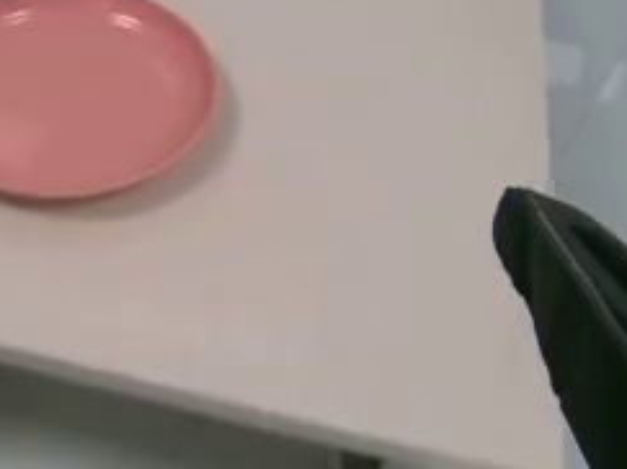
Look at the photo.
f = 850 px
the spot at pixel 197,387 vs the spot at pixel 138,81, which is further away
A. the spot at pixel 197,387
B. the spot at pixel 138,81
B

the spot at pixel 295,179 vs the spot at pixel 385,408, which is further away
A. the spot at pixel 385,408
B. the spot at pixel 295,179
B

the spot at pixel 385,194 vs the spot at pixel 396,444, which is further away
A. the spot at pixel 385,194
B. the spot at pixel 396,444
A

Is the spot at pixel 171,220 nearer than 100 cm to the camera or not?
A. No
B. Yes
B

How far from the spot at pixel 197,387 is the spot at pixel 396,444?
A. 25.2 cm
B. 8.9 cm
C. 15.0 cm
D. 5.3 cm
B

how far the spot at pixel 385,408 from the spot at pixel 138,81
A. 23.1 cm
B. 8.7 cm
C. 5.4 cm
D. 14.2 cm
A

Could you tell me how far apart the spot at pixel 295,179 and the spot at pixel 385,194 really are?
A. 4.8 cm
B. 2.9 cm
A

